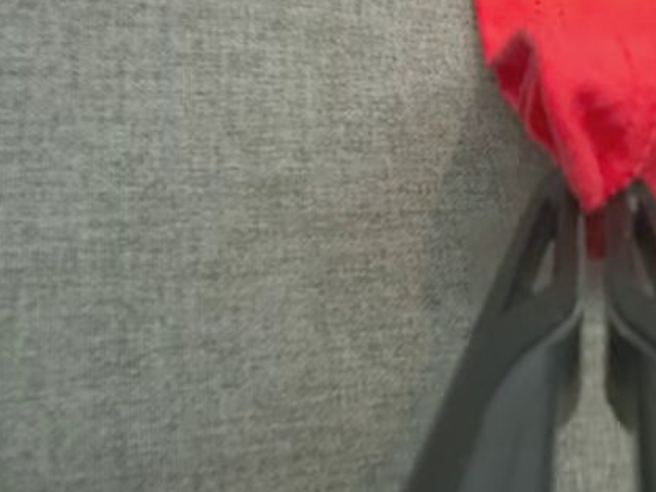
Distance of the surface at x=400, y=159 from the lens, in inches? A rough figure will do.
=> 5 in
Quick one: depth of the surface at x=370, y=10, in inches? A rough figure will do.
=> 5 in
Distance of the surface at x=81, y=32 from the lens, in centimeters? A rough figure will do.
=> 13 cm
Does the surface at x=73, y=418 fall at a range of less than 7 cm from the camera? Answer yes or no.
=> no
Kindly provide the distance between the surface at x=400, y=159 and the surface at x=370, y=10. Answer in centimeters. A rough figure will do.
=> 3 cm
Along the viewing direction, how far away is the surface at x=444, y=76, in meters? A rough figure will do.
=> 0.13 m
